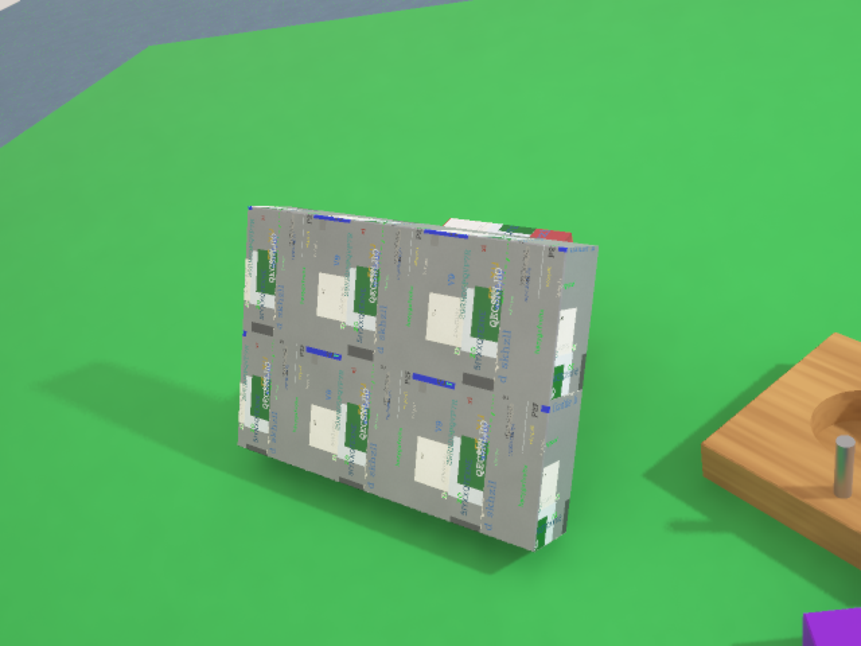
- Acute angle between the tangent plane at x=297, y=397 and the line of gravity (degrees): 31
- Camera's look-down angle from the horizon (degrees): 34
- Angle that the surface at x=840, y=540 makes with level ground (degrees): 90
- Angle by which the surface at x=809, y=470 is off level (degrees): 0
